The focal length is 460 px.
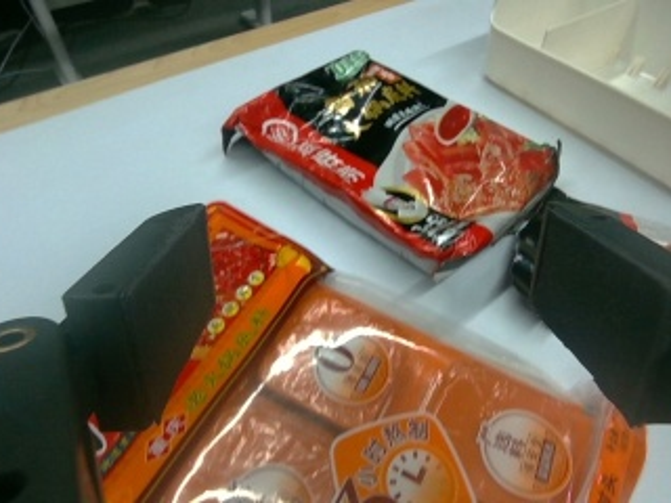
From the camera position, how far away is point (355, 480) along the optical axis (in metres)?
0.18

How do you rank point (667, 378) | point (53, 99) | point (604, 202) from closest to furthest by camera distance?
point (667, 378) → point (604, 202) → point (53, 99)

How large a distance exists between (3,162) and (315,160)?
0.22 m

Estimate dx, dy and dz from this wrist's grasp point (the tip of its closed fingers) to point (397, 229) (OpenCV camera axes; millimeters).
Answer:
(27, -7, 141)

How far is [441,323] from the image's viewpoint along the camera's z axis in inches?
9.73

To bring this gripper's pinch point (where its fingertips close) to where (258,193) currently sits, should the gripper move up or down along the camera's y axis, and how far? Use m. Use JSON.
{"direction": "up", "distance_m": 0.034}

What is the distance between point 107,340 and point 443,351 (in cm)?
17.7

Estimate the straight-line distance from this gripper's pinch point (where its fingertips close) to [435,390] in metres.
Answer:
0.12

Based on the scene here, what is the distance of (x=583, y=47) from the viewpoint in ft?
1.25

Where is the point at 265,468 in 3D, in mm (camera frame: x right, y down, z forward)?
(-28, 86, 180)

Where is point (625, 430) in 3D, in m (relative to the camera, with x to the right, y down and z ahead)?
(0.131, 0.081, 0.200)

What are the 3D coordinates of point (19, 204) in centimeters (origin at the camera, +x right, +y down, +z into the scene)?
(-20.4, -3.1, 29.7)

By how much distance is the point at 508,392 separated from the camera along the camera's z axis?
0.662 ft

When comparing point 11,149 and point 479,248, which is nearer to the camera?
point 479,248

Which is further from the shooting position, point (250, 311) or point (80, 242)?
point (80, 242)

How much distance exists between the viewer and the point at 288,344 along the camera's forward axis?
8.56 inches

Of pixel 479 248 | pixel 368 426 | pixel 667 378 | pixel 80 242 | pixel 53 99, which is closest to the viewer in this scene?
pixel 667 378

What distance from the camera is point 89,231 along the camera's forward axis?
28.3cm

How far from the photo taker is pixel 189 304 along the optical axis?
0.09 metres

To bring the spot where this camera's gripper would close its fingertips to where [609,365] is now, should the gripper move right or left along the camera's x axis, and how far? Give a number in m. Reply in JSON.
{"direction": "right", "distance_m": 0.043}

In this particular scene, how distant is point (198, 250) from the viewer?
0.09m

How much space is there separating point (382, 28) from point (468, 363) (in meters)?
0.39

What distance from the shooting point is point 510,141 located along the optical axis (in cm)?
29.7

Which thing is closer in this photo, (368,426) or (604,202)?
(368,426)

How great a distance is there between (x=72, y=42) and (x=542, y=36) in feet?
6.25

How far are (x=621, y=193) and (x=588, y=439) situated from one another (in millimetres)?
200

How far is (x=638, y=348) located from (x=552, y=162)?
0.23 m
